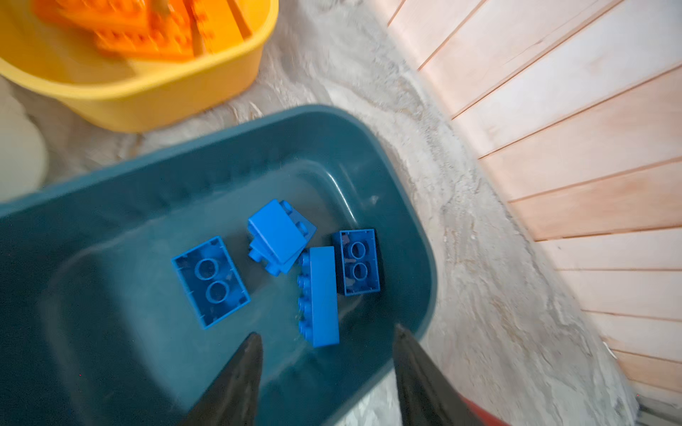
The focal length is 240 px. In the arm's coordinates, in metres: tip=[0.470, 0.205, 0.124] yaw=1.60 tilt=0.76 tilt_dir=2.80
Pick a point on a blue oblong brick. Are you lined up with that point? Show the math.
Blue oblong brick: pixel (319, 295)
Spot straight below the gripper: (279, 308)
Offset right in the picture ≈ 0.022 m
Offset up in the picture ≈ 0.011 m
Picture right, in the arm's axes = (cos(yaw), sin(yaw)) = (cos(1.60), sin(1.60)) = (-0.029, 1.000)
Picture up, in the arm's axes = (-sin(yaw), cos(yaw)) = (-1.000, -0.029)
Move = offset right × picture right + offset up × picture up = 0.022 × (-0.029, 1.000) + 0.011 × (-1.000, -0.029) = (-0.012, 0.022) m
Goal = tip + move = (0.470, 0.205) + (-0.012, 0.022) = (0.458, 0.227) m
Distance to move = √((-0.012)² + 0.022²) = 0.025 m
Lined up (within 0.02 m)? 0.025 ≥ 0.02, so no
